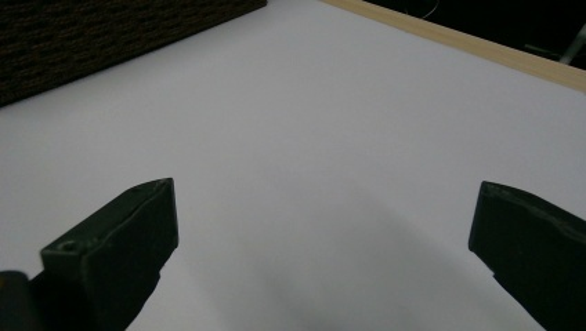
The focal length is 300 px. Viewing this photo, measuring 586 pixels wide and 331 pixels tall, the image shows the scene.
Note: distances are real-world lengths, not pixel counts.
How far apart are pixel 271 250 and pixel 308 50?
0.863 feet

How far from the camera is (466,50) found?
0.397 meters

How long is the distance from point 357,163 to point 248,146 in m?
0.093

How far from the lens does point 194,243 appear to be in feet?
0.662

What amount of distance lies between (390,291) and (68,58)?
37.5cm

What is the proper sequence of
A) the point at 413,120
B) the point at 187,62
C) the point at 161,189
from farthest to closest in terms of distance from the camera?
the point at 187,62 → the point at 413,120 → the point at 161,189

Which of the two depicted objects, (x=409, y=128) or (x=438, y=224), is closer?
(x=438, y=224)

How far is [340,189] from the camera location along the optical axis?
0.745 feet

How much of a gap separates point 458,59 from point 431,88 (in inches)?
2.80

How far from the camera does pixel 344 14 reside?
43.2 cm

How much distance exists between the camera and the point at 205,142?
0.265m

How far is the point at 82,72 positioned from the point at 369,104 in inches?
12.36

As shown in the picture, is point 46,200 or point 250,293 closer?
point 250,293

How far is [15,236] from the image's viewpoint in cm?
21.1

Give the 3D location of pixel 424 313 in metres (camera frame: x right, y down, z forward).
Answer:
(0.074, 0.083, 0.167)

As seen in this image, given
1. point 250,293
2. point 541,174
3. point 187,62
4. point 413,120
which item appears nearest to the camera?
point 250,293

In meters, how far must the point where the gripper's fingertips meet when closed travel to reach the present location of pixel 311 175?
0.125

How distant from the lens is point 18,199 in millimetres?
232

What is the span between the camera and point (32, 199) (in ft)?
0.761

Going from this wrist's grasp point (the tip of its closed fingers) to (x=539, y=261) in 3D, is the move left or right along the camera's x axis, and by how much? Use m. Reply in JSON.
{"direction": "right", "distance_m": 0.047}

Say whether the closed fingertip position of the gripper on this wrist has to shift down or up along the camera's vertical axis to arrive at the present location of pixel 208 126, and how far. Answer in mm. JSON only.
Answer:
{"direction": "up", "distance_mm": 43}

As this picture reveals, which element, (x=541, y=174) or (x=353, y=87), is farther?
(x=353, y=87)

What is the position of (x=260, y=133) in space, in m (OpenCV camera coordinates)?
(-0.029, -0.029, 0.271)

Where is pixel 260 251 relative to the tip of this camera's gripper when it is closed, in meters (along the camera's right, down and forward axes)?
(-0.030, 0.050, 0.084)

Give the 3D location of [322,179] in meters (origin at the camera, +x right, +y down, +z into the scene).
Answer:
(0.023, 0.011, 0.234)

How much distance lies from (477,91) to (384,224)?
194 mm

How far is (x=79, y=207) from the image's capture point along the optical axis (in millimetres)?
225
